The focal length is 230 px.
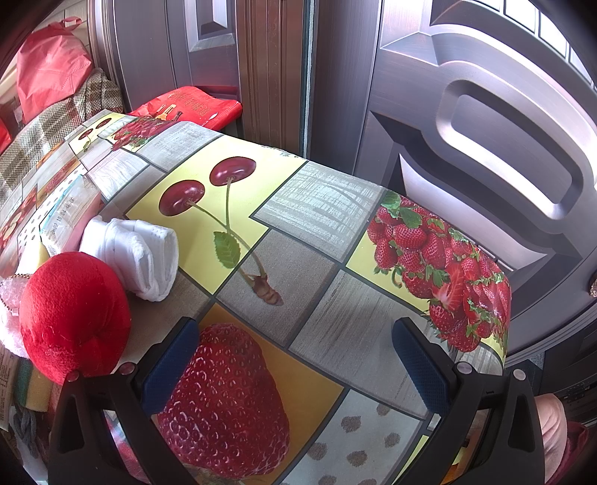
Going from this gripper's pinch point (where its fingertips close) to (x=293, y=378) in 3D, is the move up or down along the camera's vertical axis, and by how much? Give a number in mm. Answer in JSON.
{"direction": "down", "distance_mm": 22}

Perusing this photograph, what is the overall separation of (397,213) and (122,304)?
0.557ft

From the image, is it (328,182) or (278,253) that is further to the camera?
(328,182)

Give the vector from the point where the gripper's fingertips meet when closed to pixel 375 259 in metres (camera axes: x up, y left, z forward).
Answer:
(0.033, -0.045, 0.000)

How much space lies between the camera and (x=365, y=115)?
0.336 m

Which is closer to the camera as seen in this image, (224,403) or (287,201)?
(224,403)

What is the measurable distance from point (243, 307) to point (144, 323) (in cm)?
6.1

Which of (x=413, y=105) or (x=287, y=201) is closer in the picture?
(x=287, y=201)

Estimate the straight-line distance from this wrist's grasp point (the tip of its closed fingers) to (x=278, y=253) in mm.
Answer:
38

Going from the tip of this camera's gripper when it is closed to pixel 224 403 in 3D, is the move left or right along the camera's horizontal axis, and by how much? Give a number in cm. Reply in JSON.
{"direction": "left", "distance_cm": 3.4}

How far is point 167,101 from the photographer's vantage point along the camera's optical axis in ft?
1.620

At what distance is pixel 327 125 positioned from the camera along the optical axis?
390 mm

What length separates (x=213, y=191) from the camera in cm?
16.2

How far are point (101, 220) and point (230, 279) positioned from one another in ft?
0.329

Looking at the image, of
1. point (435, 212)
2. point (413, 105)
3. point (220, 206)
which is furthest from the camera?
point (435, 212)

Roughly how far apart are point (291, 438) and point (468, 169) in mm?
406

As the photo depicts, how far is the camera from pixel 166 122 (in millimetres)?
237

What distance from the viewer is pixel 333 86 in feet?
1.055

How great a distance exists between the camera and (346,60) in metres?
0.270

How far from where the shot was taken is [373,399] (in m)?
0.090

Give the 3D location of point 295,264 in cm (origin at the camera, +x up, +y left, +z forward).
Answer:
(-0.6, 0.0, 12.9)

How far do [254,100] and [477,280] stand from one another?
35.8cm

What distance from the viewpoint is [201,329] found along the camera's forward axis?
0.108 meters

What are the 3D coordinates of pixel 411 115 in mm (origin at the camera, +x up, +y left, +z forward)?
(219, -183, 283)

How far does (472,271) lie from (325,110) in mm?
374

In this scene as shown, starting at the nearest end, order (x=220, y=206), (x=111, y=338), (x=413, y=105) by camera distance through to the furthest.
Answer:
(x=111, y=338) < (x=220, y=206) < (x=413, y=105)

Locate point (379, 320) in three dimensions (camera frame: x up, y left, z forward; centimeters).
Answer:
(-3.5, -4.4, 11.1)
